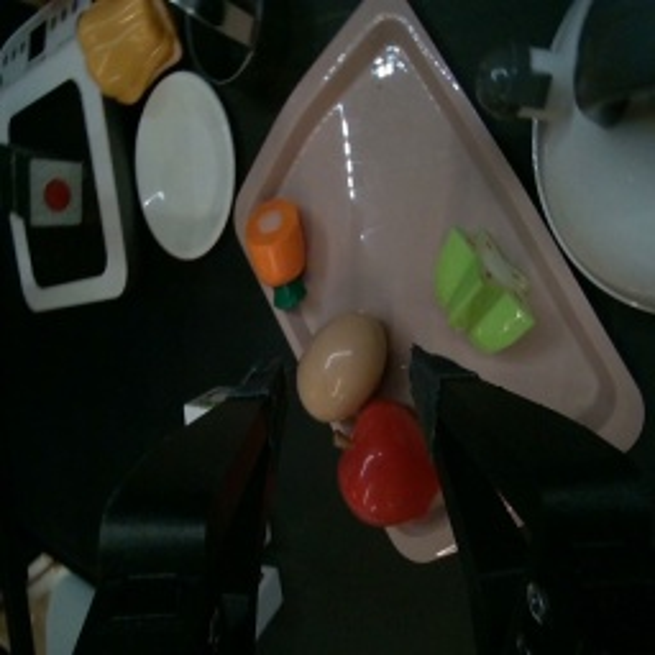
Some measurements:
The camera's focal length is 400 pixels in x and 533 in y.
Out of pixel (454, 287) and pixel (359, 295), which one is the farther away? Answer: pixel (359, 295)
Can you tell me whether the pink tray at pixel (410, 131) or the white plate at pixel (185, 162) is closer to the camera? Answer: pink tray
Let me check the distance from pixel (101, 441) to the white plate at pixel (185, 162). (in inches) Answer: 10.8
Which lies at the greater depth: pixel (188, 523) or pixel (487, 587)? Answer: pixel (487, 587)
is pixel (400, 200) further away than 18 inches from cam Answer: No
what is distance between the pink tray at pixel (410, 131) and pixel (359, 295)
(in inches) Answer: 3.1
